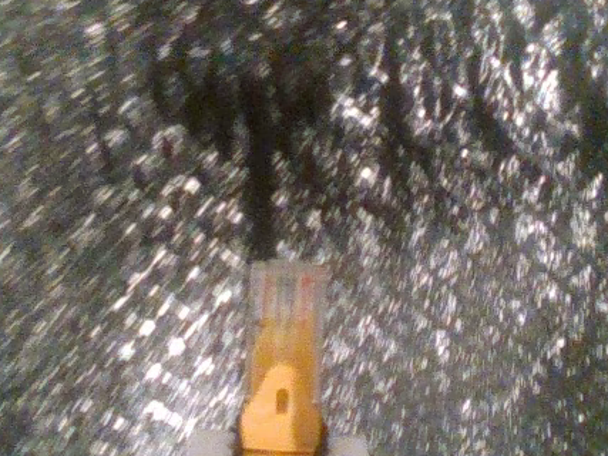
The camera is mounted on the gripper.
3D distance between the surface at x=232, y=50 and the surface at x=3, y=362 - 3.6 inches
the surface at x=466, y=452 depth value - 9.2 inches
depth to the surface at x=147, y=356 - 8.2 inches
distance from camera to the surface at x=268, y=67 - 7.1 inches
